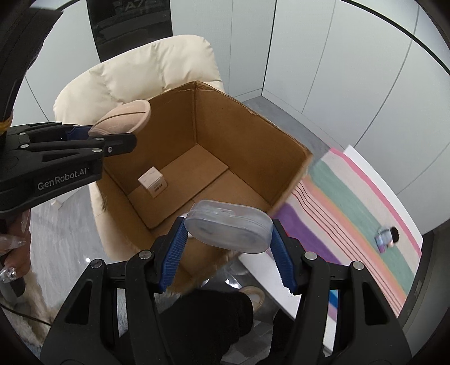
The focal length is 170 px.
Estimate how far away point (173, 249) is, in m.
0.083
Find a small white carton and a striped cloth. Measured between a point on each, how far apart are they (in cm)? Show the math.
Small white carton: pixel (153, 181), depth ≈ 38.1 cm
Striped cloth: pixel (366, 208), depth ≈ 37.9 cm
Offset across the image ≈ 58.2 cm
Depth offset = 38.1 - 37.9 = 0.2 cm
Distance = sqrt(offset across the image^2 + depth offset^2) = sqrt(58.2^2 + 0.2^2) = 58.2 cm
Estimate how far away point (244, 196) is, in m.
0.438
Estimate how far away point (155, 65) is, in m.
0.399
